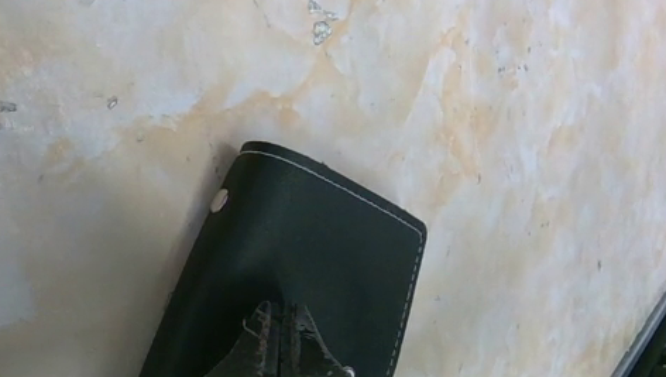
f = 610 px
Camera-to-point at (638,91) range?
around 0.365 metres

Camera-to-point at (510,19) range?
around 0.252 metres

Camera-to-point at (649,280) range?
around 0.422 metres

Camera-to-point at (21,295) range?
around 0.118 metres

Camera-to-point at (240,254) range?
around 0.146 metres

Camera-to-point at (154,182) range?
around 0.139 metres

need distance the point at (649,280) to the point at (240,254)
around 0.365 metres

